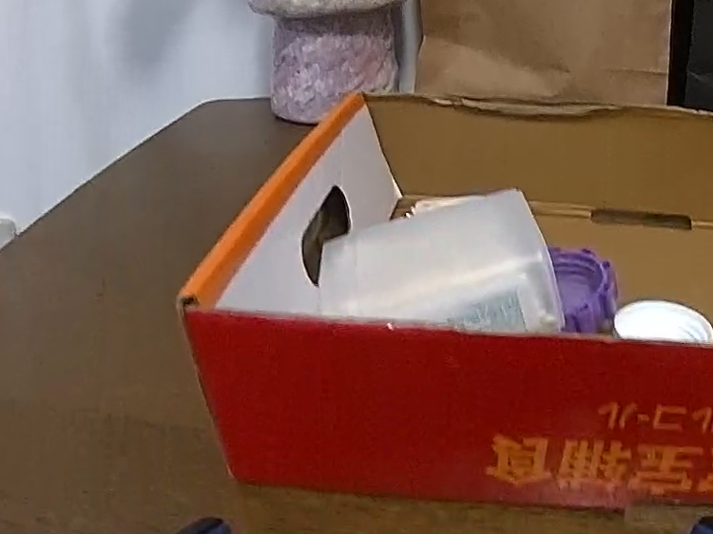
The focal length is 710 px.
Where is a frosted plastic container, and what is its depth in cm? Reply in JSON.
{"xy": [465, 266], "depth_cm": 24.6}
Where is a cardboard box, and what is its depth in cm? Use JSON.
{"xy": [703, 210], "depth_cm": 39.3}
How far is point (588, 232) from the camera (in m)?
0.39
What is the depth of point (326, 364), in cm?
19.2
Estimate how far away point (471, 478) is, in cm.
21.5
